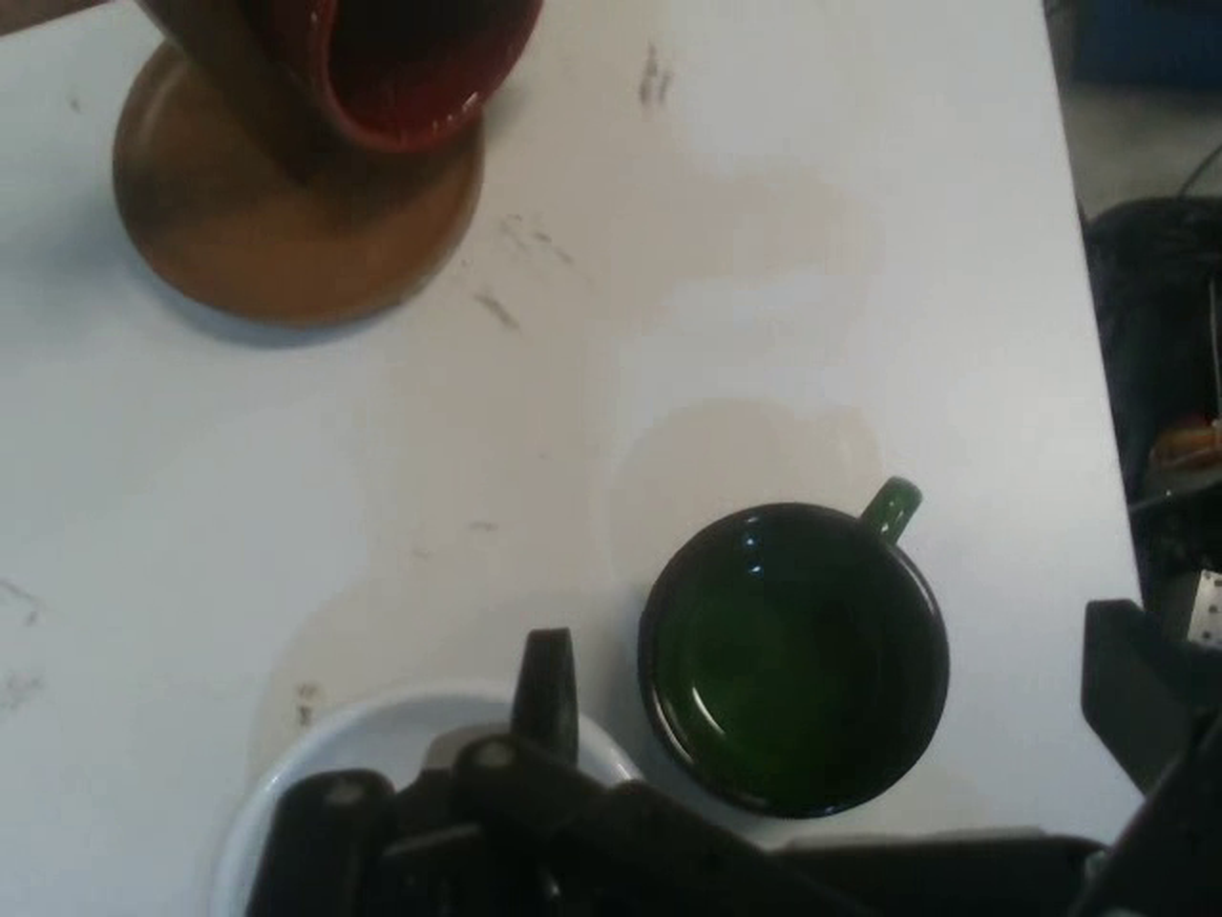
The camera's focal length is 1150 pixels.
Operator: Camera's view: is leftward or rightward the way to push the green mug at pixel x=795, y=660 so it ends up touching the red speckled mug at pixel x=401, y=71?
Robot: leftward
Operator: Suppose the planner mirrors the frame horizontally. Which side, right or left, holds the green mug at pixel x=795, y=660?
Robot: left
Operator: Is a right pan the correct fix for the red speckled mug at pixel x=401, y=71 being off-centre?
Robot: no
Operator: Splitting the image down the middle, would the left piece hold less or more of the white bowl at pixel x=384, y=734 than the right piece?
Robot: more
